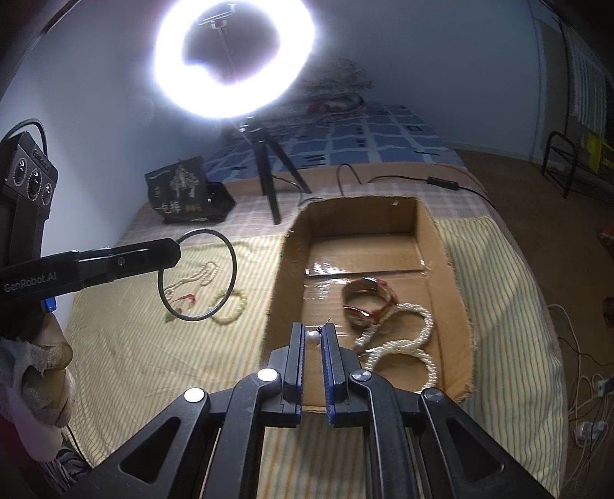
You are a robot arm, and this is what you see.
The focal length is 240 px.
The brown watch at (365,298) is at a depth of 270 millimeters.
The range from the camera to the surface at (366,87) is 815 millimeters.
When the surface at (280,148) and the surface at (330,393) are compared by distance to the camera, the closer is the surface at (330,393).
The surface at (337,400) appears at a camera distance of 71 millimeters.
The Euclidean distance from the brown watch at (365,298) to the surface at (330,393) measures 206 millimeters.
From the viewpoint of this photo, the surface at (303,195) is 478 millimeters away.
